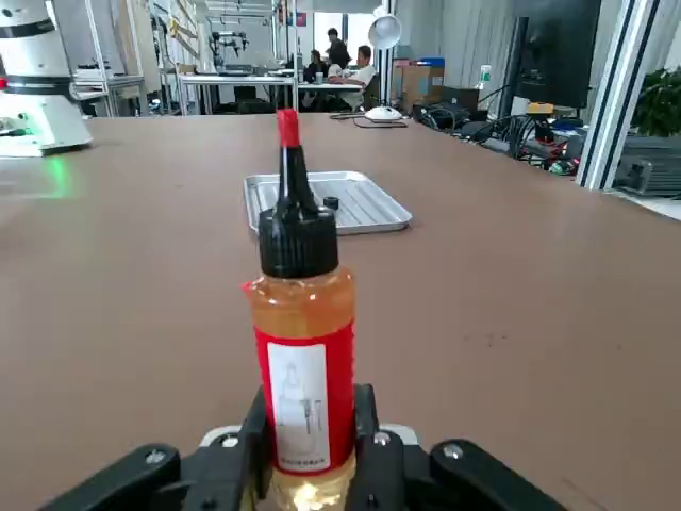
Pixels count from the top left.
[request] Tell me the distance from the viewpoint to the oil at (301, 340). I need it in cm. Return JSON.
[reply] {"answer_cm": 11.0}
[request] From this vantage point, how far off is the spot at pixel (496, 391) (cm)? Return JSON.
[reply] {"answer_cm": 25.8}
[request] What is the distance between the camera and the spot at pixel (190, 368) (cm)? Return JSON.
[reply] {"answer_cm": 27.2}
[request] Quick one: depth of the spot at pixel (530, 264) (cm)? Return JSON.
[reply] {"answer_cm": 42.4}
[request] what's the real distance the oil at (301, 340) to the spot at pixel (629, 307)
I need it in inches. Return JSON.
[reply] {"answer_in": 13.9}
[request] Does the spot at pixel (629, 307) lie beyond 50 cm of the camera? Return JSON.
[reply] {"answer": false}
